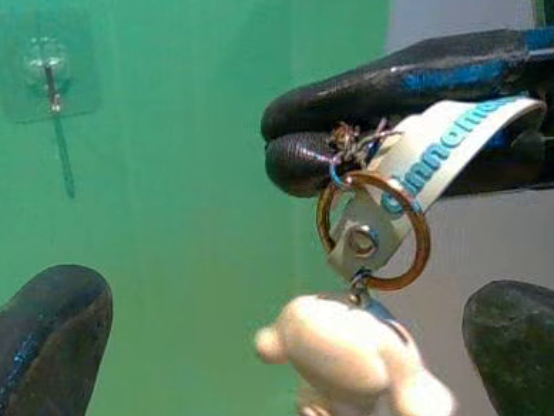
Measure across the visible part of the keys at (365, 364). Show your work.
Actual span: about 3.4 cm
Opposite edges: (301, 411), (410, 333)
Span in pixels = sqrt((410 - 301)^2 + (411 - 333)^2) = 134 px
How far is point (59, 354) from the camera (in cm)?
7.7
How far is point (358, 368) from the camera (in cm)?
13.0
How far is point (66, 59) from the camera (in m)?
0.323
